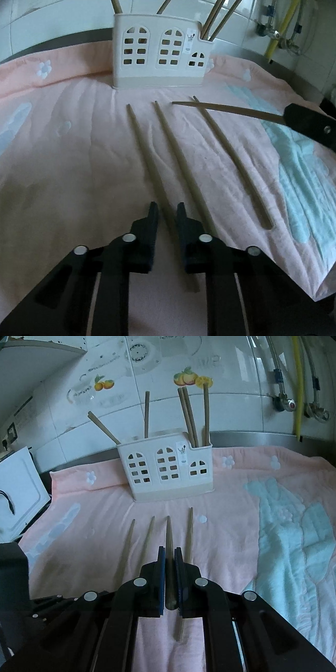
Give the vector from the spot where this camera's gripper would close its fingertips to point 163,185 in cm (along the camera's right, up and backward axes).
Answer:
(-0.3, 1.8, -1.4)

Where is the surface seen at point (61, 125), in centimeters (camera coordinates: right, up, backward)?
(-14.5, 5.7, -17.5)

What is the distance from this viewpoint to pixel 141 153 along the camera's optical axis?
0.538 ft

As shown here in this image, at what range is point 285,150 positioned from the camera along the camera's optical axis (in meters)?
0.204

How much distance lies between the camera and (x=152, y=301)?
0.270ft

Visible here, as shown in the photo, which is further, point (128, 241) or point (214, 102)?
point (214, 102)

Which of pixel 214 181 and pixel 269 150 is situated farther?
pixel 269 150

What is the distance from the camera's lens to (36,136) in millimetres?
158

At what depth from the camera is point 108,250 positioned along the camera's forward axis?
64 millimetres

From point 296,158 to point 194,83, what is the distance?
9.64 inches

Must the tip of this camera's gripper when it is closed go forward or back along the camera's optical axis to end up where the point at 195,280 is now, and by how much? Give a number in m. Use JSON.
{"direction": "back", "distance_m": 0.035}

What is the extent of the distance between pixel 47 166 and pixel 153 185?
11.8cm

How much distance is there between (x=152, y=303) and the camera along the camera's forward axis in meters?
0.081

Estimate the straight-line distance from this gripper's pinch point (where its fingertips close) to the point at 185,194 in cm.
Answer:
2.2

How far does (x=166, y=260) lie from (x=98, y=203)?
7.1 cm

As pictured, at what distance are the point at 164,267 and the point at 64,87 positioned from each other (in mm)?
350

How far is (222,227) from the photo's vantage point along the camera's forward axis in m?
0.125

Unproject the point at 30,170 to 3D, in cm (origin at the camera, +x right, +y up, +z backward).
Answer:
(-15.2, -0.3, -12.7)

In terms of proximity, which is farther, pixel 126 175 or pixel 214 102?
pixel 214 102

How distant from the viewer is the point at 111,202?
0.126 metres

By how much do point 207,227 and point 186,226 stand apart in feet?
0.147

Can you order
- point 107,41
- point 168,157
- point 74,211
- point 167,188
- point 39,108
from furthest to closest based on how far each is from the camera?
point 107,41, point 39,108, point 168,157, point 167,188, point 74,211

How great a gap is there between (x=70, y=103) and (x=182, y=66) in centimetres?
21.1

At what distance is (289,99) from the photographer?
389 mm

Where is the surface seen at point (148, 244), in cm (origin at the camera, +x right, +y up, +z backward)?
(-1.0, -3.9, -7.3)

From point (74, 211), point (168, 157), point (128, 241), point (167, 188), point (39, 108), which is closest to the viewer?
point (128, 241)

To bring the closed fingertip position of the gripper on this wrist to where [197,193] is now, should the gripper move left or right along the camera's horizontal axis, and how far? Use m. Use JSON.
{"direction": "right", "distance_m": 0.028}
